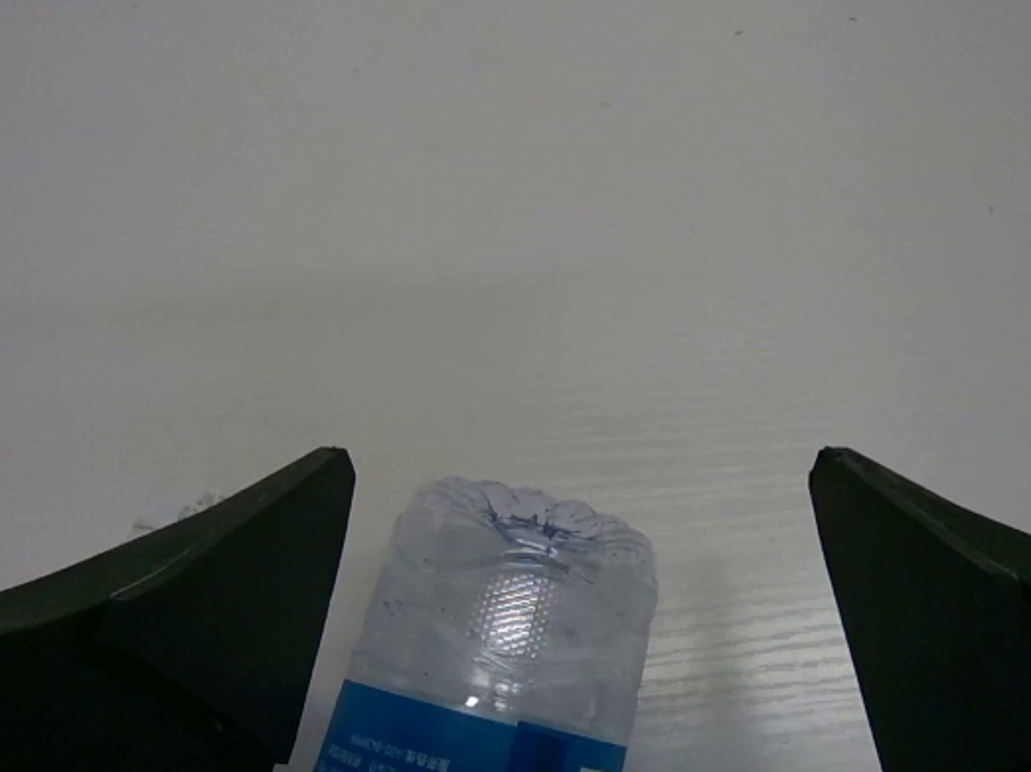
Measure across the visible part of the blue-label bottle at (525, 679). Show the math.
True size: about 5.9 cm
Endpoints: (358, 641), (637, 705)
Apparent size = sqrt((637 - 358)^2 + (705 - 641)^2) = 286 px
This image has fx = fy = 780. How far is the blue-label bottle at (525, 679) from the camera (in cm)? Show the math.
Distance = focal length * true size / apparent size = 780 * 5.9 / 286 = 16.1 cm
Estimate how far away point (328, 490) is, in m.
0.137
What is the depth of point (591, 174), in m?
0.266
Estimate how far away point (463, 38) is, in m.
0.293
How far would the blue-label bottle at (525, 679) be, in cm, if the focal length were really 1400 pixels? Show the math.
Distance = focal length * true size / apparent size = 1400 * 5.9 / 286 = 28.9 cm
